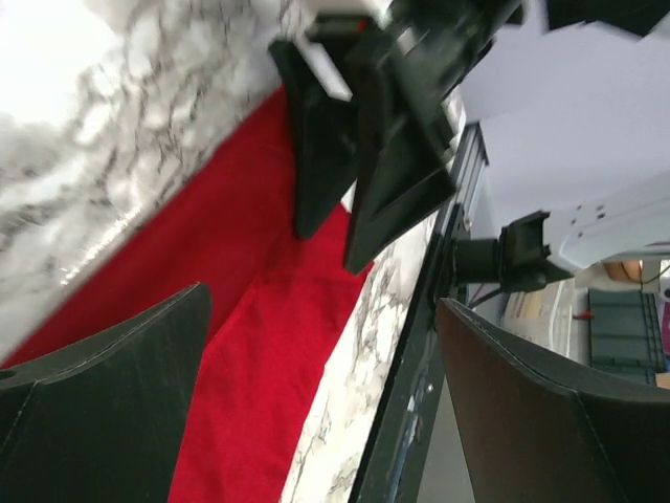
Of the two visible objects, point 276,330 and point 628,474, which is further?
point 276,330

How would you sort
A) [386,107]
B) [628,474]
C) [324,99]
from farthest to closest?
[324,99], [386,107], [628,474]

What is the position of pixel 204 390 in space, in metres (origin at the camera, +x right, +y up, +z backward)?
(-0.068, -0.069, -0.210)

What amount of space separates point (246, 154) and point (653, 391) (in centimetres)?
21.7

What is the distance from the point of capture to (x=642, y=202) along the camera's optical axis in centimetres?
39.0

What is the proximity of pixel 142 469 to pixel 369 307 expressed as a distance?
285mm

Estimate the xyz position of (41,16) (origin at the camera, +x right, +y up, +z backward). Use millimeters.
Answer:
(-114, 92, -156)

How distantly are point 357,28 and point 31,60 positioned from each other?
134 millimetres

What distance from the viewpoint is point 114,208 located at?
0.178m

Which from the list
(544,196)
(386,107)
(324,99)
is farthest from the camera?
(544,196)

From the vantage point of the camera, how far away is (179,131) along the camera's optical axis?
0.208m

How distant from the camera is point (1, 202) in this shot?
5.63 inches

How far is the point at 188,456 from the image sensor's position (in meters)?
0.197

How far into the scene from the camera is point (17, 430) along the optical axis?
62 mm

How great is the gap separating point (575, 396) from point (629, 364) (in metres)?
2.798

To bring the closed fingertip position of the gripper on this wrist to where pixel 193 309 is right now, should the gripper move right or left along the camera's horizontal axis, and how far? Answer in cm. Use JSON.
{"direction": "left", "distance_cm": 4.1}

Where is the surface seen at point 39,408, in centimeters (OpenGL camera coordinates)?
(-4.9, -2.5, -6.6)

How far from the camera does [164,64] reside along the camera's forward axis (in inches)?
7.93

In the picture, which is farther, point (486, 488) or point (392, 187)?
point (392, 187)

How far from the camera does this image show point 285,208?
0.264m

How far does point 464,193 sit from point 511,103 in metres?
0.181

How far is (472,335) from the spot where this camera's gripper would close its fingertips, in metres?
0.058

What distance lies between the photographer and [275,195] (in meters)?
0.256

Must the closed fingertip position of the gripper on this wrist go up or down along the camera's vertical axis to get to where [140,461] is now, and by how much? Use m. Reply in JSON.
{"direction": "down", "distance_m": 0.031}

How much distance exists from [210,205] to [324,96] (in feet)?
0.317

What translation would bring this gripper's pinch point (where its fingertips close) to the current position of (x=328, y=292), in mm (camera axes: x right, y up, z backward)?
(-1, -8, -157)

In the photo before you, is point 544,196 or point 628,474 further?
point 544,196
